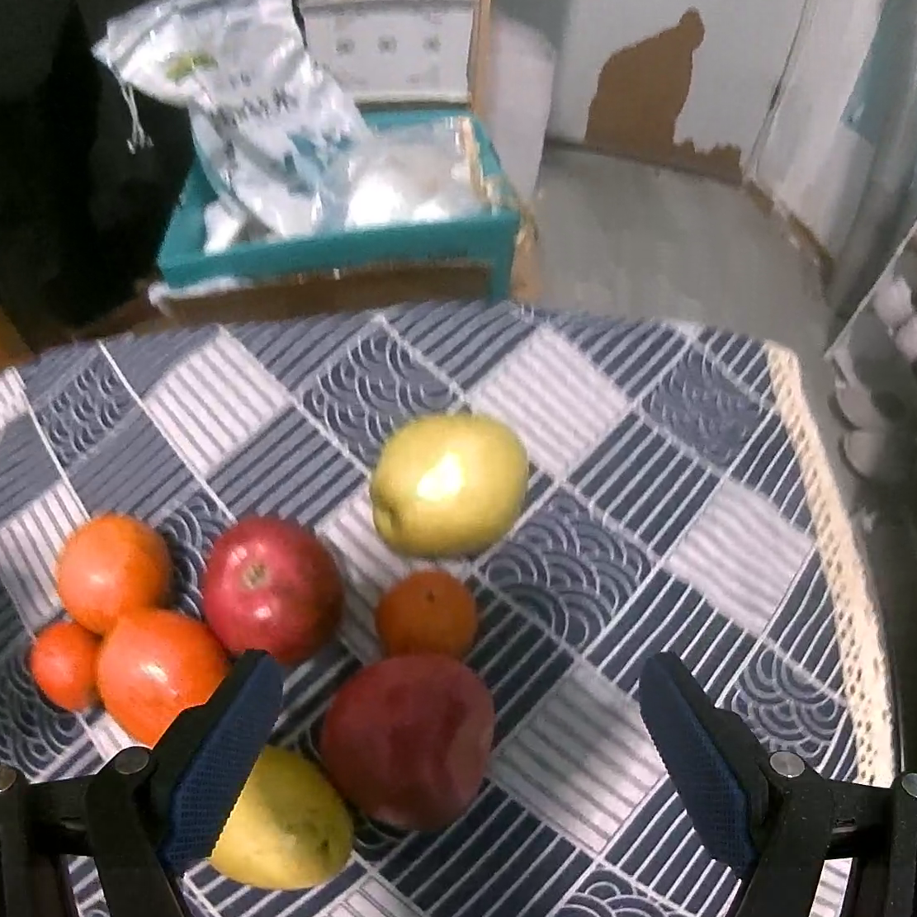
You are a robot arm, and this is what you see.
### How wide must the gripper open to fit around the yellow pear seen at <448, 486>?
Close to 2.8 inches.

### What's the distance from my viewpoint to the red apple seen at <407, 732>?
Somewhere near 6.6 inches.

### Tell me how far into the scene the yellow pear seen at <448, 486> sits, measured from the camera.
It's about 8.7 inches away.

